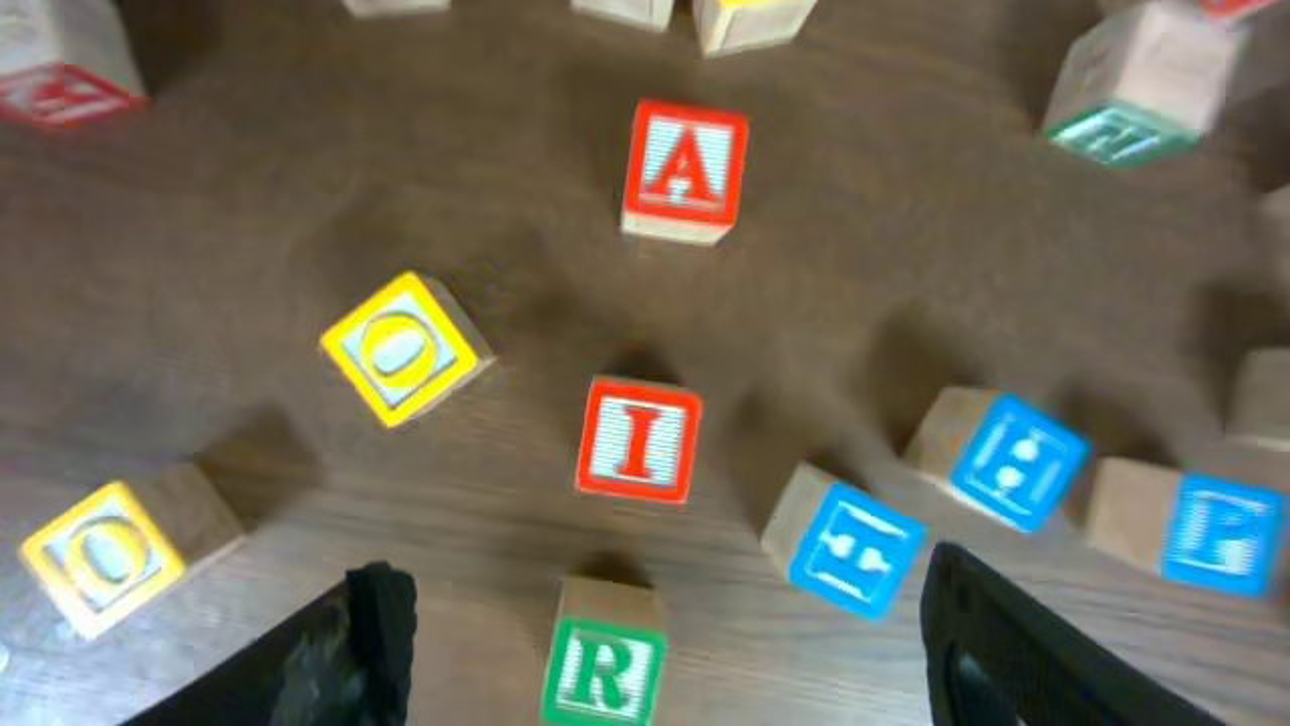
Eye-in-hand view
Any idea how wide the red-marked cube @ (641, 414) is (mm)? 31 mm.
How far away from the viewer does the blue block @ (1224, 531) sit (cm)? 18.3 cm.
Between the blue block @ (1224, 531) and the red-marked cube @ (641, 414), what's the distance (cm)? 16.9 cm.
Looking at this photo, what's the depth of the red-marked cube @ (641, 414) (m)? 0.174 m.
